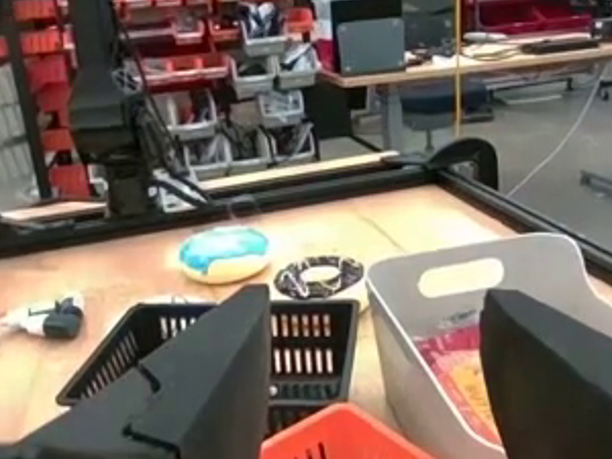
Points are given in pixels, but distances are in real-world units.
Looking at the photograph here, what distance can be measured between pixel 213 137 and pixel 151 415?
2.29 m

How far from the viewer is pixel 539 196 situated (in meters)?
2.88

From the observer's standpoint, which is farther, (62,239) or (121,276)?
(62,239)

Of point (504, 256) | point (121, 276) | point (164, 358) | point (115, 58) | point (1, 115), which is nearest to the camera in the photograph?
point (164, 358)

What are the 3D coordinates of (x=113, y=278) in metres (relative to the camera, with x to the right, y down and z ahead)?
(-0.178, 0.045, 0.617)

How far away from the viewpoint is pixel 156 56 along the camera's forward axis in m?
2.24

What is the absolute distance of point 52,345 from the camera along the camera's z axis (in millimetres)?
505

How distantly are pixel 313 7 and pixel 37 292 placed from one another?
6.310 feet

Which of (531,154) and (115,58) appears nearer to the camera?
(115,58)

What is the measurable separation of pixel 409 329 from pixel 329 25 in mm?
2025

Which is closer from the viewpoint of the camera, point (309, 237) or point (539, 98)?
point (309, 237)

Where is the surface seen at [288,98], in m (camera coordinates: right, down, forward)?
(-0.060, -0.453, 2.279)

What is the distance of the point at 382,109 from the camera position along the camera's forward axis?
2.57 m

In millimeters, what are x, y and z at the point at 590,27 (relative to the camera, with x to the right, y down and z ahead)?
(1225, -869, 2792)

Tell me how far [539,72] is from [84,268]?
6.738 feet

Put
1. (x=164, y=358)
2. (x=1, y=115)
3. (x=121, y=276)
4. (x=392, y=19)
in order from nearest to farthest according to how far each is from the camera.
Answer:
(x=164, y=358)
(x=121, y=276)
(x=392, y=19)
(x=1, y=115)

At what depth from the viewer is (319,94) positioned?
97.98 inches

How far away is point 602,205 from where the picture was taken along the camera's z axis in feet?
8.87

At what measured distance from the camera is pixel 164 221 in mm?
727

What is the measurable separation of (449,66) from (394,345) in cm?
205.9

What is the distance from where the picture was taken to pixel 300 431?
0.29m

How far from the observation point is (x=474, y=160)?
79.7 cm

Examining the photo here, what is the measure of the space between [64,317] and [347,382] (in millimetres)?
268
